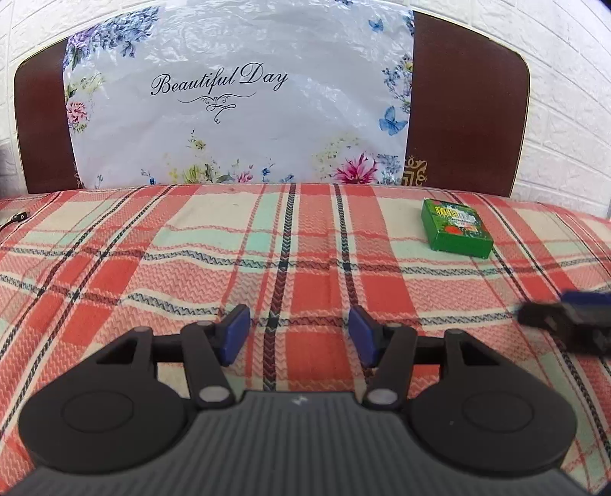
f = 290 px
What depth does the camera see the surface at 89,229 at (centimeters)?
approximately 22.2 cm
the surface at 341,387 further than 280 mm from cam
no
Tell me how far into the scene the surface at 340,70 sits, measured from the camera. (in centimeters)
approximately 27.3 cm
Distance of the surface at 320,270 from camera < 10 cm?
no
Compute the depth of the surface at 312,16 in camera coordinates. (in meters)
approximately 0.239 m
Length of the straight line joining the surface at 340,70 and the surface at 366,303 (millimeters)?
approximately 254 mm
